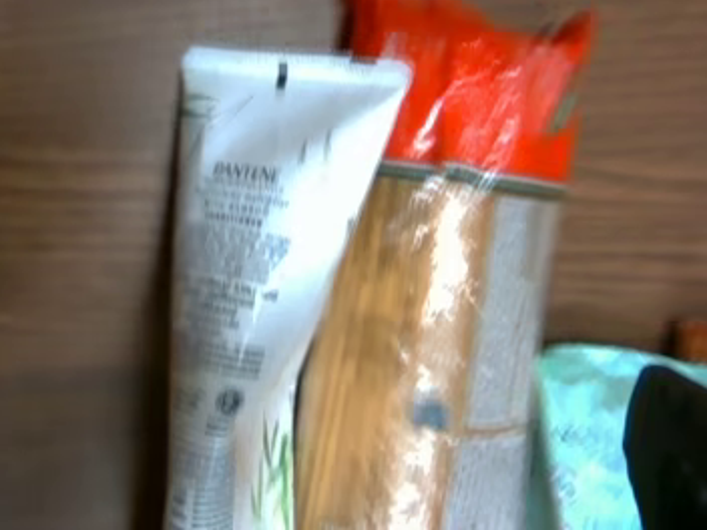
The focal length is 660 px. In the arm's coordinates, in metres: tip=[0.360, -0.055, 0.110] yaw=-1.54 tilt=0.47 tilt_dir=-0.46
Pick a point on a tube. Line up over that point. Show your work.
Tube: pixel (290, 115)
Going straight down, the gripper lands at: (189, 272)
Gap right in the image ~ 0.030 m
Gap up in the image ~ 0.046 m
Image right, in the arm's axes = (cos(yaw), sin(yaw)) = (cos(-1.54), sin(-1.54)) = (0.031, -1.000)
Image up, in the arm's axes = (-sin(yaw), cos(yaw)) = (1.000, 0.031)
Move = gap right * image right + gap up * image up = 0.030 * (0.031, -1.000) + 0.046 * (1.000, 0.031) = (0.047, -0.029) m
New position = tip + move = (0.360, -0.055) + (0.047, -0.029) = (0.407, -0.084) m
Length of the move = sqrt(0.047**2 + (-0.029)**2) = 0.055 m
Lined up already (within 0.02 m)? 0.055 >= 0.02, so no
